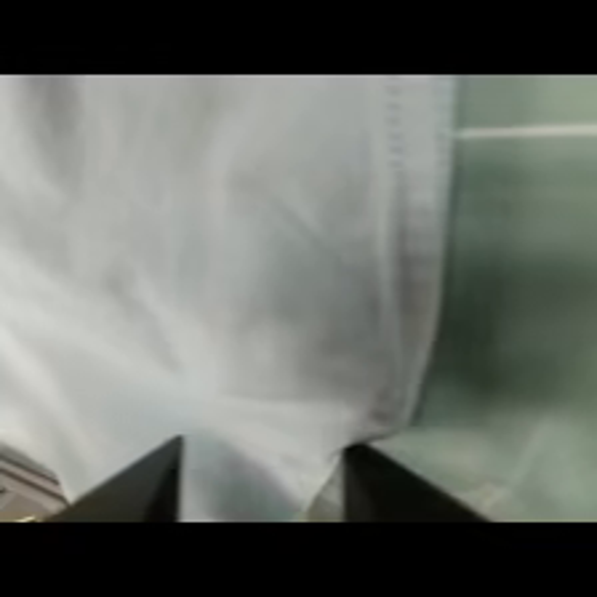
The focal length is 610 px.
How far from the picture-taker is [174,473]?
0.578 feet

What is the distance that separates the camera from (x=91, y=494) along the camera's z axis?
5.71 inches

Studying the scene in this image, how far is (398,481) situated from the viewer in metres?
0.15

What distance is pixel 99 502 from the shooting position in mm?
140
